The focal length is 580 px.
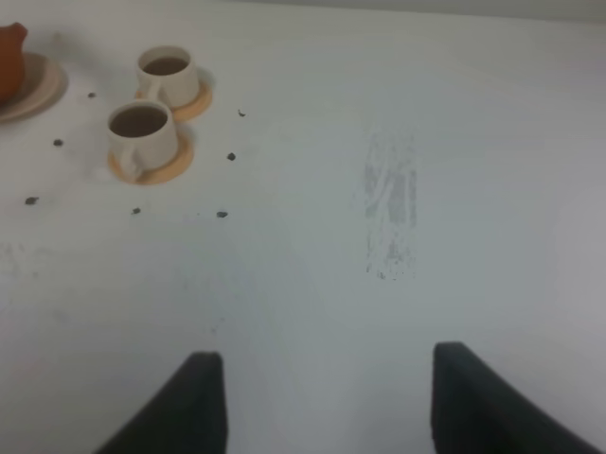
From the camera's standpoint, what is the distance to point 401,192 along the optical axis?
0.489 m

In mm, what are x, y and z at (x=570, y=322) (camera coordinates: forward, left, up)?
(403, -183, -65)

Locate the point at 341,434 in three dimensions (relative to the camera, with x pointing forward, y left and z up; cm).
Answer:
(35.0, -2.2, -12.5)

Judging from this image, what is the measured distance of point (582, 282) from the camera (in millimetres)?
426

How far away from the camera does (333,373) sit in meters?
0.376

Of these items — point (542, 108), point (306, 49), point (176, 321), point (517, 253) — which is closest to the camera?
point (176, 321)

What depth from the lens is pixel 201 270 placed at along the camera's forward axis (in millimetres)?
433

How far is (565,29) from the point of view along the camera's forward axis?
67.0 cm

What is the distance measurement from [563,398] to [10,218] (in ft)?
1.400

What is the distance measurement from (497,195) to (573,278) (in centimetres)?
9.4

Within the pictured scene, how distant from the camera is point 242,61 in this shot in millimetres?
623

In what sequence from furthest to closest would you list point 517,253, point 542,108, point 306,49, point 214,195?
point 306,49 → point 542,108 → point 214,195 → point 517,253

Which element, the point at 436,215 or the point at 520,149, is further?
the point at 520,149

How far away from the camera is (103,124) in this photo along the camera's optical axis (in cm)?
54.9

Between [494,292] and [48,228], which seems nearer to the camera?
[494,292]

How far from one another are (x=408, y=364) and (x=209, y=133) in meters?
0.288

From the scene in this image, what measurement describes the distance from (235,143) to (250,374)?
235mm

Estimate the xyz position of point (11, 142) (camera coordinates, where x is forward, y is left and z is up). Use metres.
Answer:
(0.529, 0.266, 0.078)

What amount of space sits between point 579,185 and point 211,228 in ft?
1.020

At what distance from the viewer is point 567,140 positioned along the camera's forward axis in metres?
0.535

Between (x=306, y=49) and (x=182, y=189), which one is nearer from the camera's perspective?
(x=182, y=189)

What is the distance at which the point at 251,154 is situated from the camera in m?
0.522

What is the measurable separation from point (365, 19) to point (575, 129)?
0.272 metres
